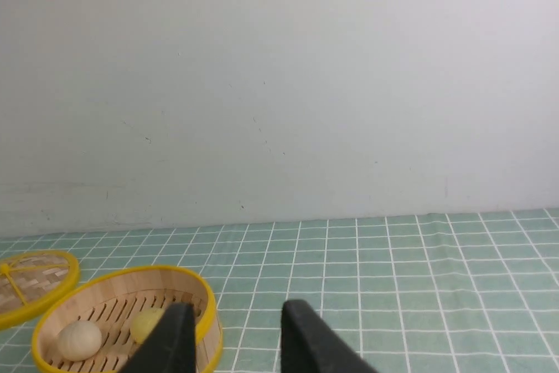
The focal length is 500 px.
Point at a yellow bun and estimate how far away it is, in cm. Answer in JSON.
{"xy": [147, 315], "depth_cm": 64.5}
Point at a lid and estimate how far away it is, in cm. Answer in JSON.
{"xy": [7, 292], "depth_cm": 79.9}
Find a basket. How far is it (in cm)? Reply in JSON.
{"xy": [137, 289], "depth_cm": 72.8}
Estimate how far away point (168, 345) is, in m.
0.092
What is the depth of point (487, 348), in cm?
55.2
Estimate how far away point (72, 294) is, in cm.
68.9
